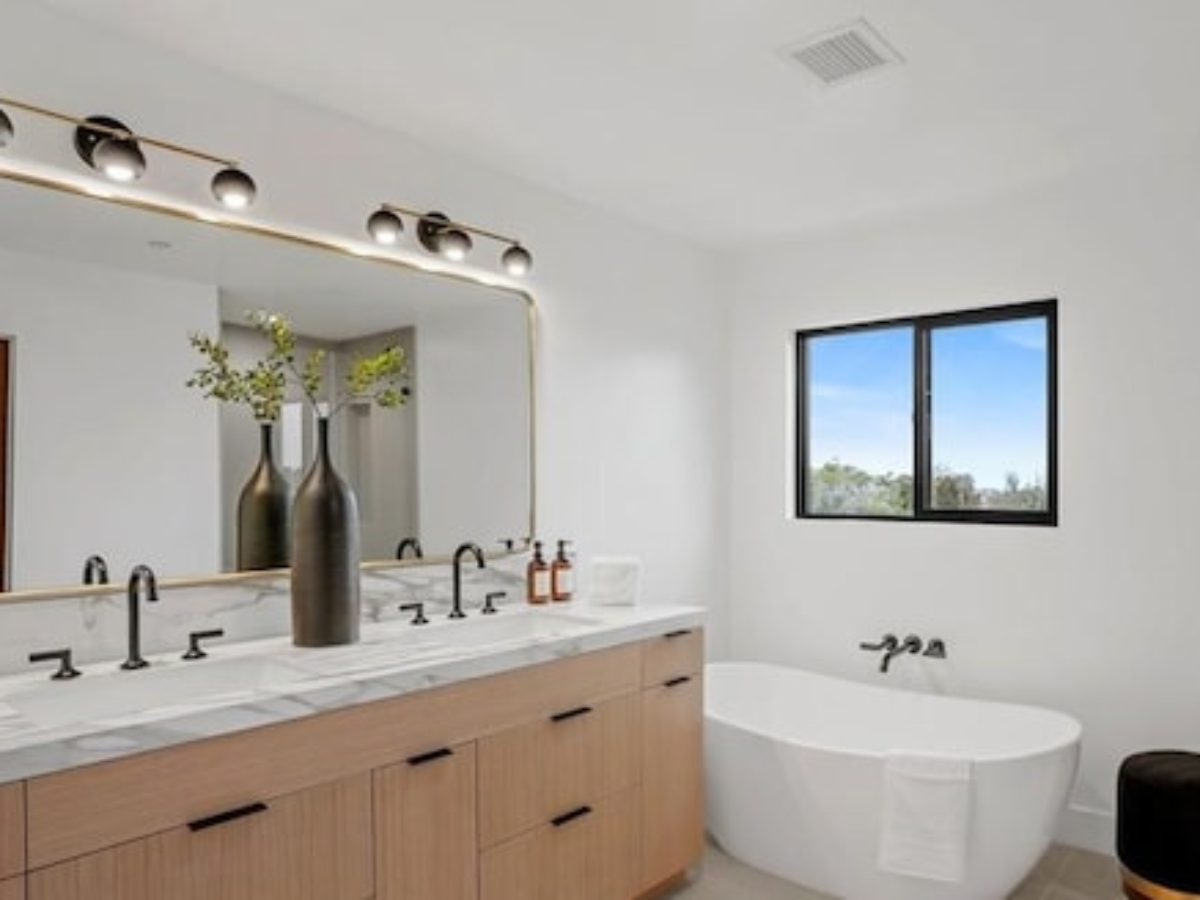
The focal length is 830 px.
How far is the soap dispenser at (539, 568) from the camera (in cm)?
302.9
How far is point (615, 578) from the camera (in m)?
2.977
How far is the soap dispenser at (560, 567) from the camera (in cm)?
309.2
